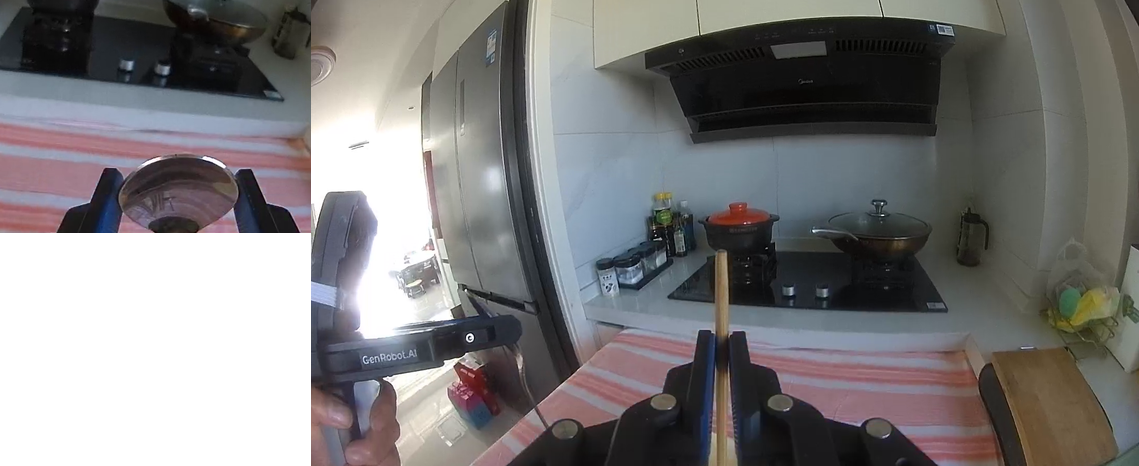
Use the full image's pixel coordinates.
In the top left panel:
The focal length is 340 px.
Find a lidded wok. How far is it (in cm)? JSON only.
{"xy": [214, 11], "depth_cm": 84.1}
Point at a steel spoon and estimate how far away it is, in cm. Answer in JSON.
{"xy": [177, 212], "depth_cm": 10.2}
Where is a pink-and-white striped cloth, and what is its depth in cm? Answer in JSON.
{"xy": [14, 178], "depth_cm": 50.3}
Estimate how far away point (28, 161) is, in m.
0.545
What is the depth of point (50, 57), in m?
0.770
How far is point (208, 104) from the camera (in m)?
0.773
